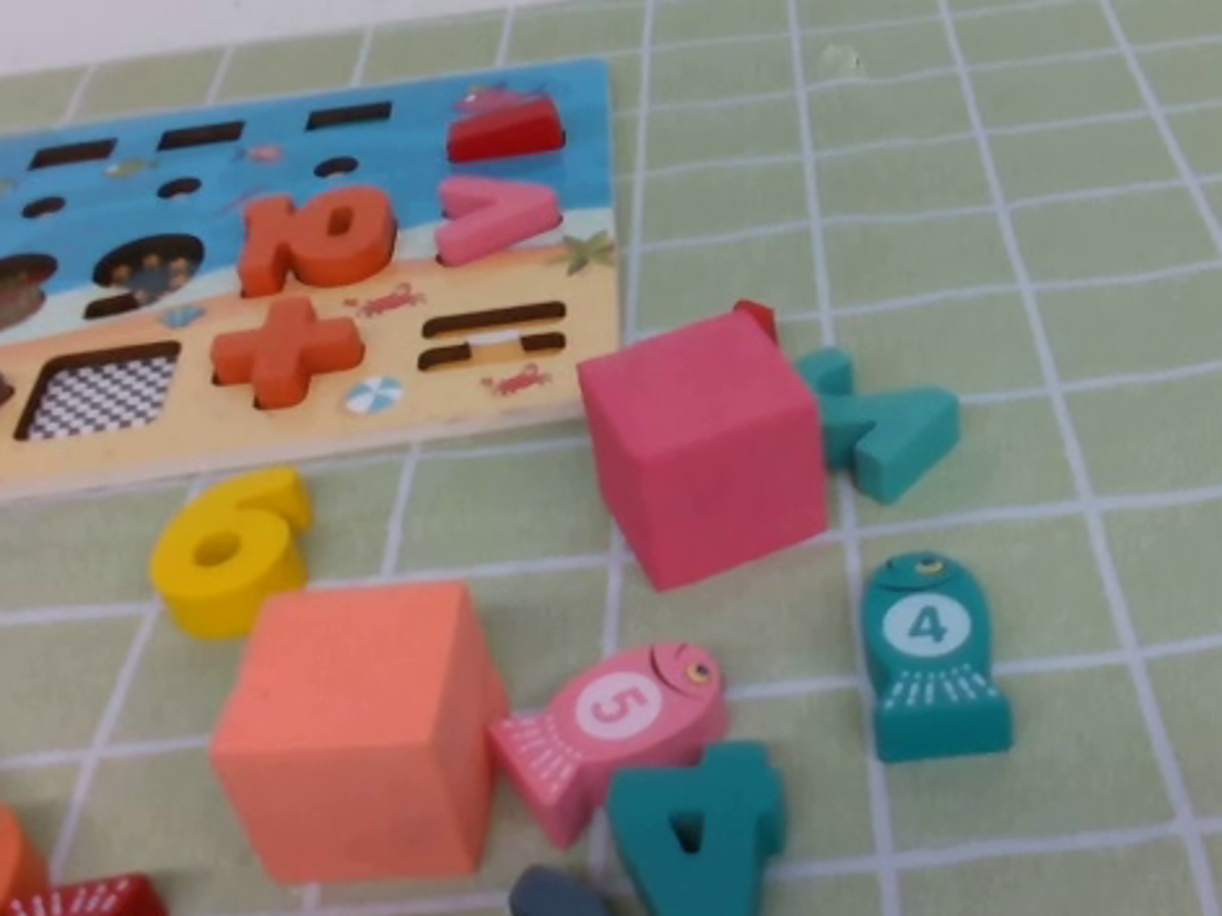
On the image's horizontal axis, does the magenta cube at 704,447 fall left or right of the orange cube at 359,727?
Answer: right
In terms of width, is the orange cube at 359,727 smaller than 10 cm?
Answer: yep
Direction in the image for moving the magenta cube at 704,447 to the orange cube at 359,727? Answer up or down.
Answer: down
